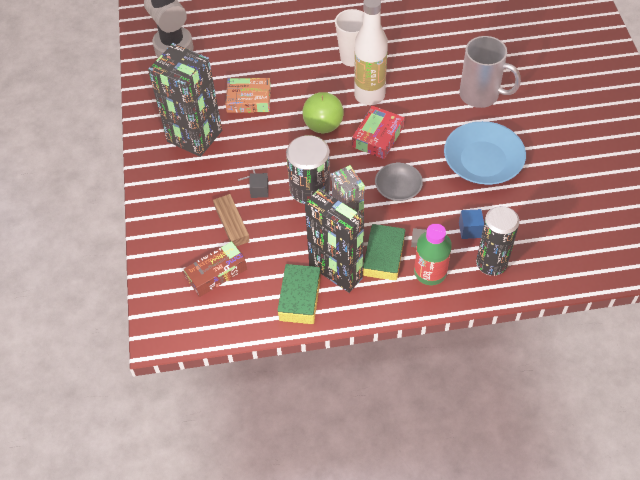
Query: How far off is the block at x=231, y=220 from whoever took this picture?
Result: 1.54 metres
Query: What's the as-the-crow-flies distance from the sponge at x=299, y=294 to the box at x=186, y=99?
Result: 0.39 metres
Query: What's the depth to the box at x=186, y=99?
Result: 1.52 metres
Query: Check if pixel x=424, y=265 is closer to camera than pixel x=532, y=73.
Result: yes
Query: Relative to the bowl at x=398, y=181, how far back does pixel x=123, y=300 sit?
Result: 0.63 metres
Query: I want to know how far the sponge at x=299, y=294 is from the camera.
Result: 1.44 metres
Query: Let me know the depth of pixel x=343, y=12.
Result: 1.72 metres
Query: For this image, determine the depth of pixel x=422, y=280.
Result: 1.48 metres
